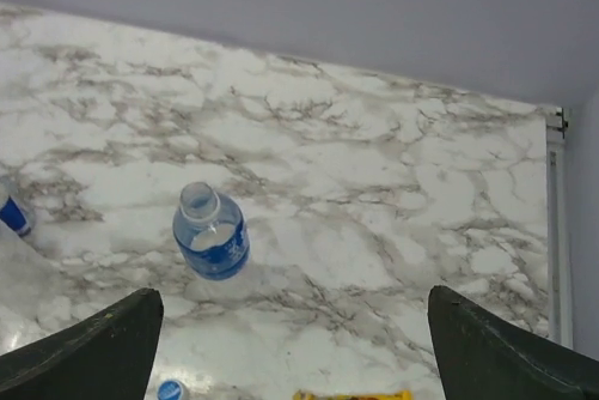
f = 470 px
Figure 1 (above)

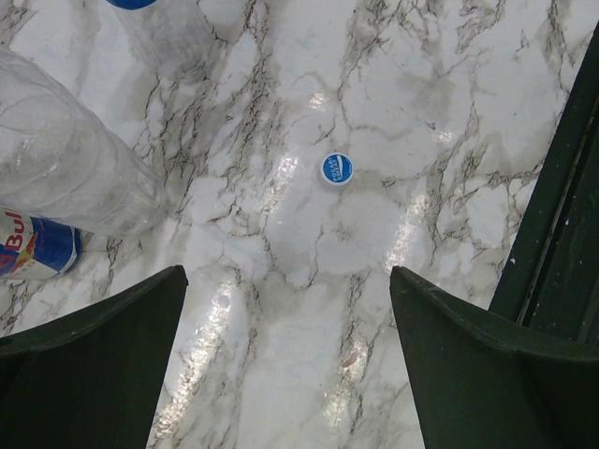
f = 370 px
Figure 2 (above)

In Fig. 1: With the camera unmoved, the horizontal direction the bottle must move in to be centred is right.
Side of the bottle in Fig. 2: left.
